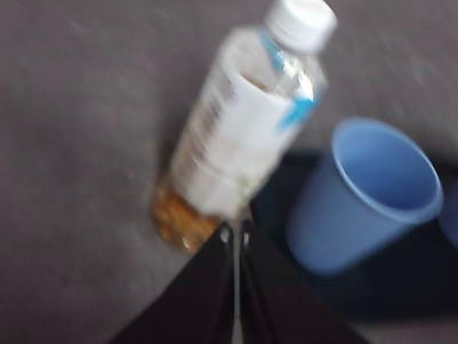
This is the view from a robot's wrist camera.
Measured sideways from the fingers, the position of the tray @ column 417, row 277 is 15.1 cm to the right.
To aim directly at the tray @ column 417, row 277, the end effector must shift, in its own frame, down.
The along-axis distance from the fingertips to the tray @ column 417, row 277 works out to 25.9 cm.
